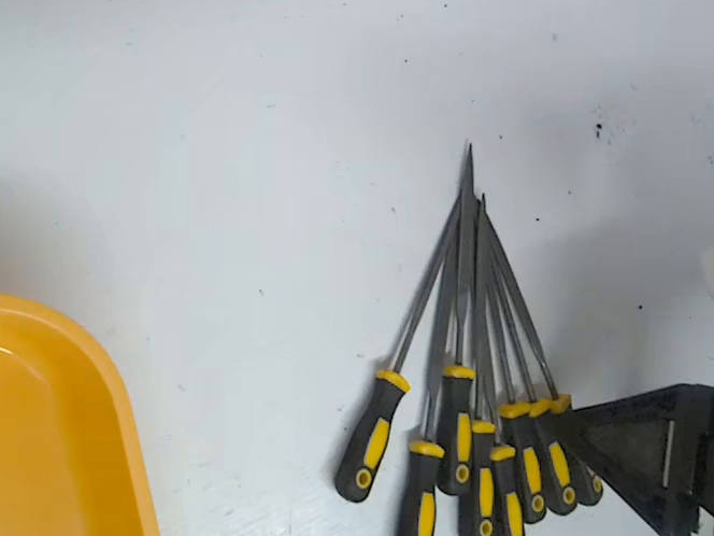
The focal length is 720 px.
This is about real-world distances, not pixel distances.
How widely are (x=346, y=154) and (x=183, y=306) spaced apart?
115 mm

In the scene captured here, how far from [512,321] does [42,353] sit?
260mm

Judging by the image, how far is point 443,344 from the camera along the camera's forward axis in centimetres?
40.2

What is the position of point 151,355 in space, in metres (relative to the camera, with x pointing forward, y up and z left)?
(0.318, -0.036, 0.094)

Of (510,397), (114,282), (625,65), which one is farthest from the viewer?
(625,65)

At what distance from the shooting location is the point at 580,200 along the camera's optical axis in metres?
0.468

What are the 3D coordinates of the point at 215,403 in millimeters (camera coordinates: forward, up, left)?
(334, -57, 68)

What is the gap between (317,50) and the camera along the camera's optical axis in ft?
1.213

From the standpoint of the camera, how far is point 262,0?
0.353 m

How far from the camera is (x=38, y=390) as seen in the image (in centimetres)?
29.0

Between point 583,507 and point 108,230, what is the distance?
1.043ft

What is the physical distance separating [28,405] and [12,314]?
71 mm

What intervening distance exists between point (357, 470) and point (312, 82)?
0.598ft

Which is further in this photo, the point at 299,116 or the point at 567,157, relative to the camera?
the point at 567,157

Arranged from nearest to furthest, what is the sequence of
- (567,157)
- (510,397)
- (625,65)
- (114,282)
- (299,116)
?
(114,282) → (299,116) → (510,397) → (567,157) → (625,65)

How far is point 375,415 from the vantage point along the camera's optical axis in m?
0.369

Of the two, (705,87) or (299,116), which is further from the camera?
(705,87)

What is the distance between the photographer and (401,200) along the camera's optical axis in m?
0.395

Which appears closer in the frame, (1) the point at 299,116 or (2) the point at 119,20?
(2) the point at 119,20

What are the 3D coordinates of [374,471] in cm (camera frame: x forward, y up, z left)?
(36.5, -9.2, -0.6)

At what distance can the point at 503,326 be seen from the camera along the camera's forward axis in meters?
0.427

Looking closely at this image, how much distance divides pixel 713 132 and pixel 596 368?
0.199 m

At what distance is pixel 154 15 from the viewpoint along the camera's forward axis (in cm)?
32.3
